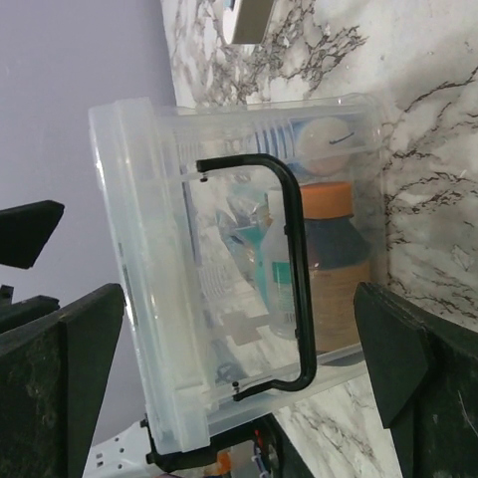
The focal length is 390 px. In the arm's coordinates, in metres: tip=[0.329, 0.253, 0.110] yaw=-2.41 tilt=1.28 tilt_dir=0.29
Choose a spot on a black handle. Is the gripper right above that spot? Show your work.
Black handle: at (293, 209)
Going straight down, the gripper lands at: (435, 250)
Offset right in the picture: about -0.013 m
Offset up in the picture: about 0.023 m
Picture right, in the arm's axes = (cos(yaw), sin(yaw)) = (cos(-2.41), sin(-2.41)) = (-0.744, -0.668)
Picture up, in the arm's axes = (-sin(yaw), cos(yaw)) = (0.668, -0.744)
Move = offset right * picture right + offset up * picture up = -0.013 * (-0.744, -0.668) + 0.023 * (0.668, -0.744) = (0.025, -0.008) m
New position = tip + move = (0.329, 0.253) + (0.025, -0.008) = (0.354, 0.245) m
Distance to move = sqrt(0.025^2 + (-0.008)^2) = 0.026 m
Lined up (within 0.02 m)? 0.026 >= 0.02, so no
